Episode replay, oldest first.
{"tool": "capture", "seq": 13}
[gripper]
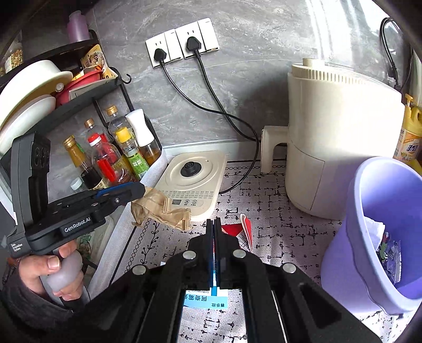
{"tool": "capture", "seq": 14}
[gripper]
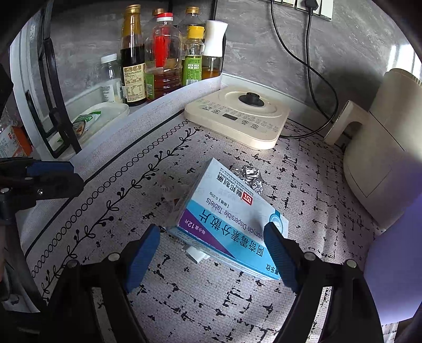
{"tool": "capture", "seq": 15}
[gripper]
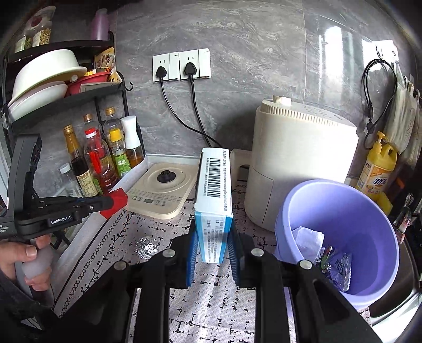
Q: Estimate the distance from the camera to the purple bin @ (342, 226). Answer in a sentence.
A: I'd estimate 20.4cm.
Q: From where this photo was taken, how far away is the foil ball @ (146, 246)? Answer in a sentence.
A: That's 30.2cm.
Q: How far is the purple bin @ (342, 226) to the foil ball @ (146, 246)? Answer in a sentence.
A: That's roughly 38.2cm.
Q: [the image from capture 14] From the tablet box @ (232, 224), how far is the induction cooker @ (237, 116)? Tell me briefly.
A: Roughly 20.9cm.
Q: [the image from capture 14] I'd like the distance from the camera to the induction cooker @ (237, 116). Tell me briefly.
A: Approximately 26.0cm.
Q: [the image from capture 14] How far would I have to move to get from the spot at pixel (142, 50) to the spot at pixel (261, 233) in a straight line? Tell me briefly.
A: roughly 37.8cm
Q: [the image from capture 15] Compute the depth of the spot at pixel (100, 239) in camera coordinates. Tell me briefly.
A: Estimated at 30.7cm.
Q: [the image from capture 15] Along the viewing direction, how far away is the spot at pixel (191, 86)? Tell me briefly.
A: Roughly 39.8cm from the viewpoint.
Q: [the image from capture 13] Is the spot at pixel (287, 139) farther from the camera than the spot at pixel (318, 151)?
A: Yes.
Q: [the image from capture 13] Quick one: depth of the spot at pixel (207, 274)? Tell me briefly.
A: About 6.9cm.
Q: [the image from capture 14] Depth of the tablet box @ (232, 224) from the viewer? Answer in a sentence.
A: That's 10.9cm.
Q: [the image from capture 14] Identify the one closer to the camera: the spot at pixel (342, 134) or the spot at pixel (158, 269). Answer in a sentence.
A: The spot at pixel (158, 269) is nearer the lens.
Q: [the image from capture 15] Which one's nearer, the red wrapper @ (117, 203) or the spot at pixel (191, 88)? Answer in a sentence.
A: It looks like the red wrapper @ (117, 203) is nearer.
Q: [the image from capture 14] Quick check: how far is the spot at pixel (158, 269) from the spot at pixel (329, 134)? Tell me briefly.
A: Around 35.7cm, point to point.
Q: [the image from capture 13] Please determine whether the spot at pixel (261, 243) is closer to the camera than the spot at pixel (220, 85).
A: Yes.
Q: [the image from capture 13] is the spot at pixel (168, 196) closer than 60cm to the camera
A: Yes.
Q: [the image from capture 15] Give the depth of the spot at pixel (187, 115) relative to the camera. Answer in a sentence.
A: The spot at pixel (187, 115) sits about 45.0cm away.
